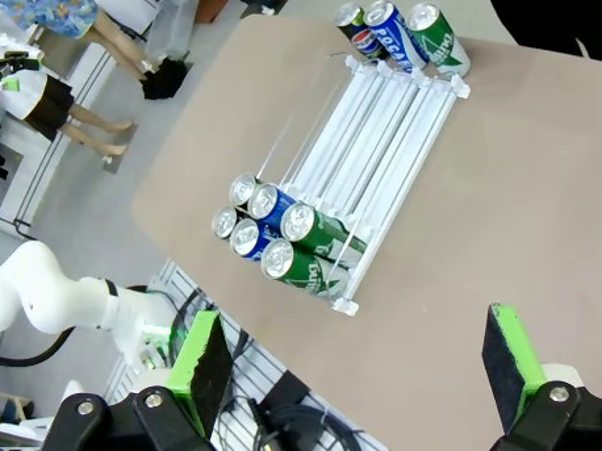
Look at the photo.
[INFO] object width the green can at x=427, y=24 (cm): 4.8
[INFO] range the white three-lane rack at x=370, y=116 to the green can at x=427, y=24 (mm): 203
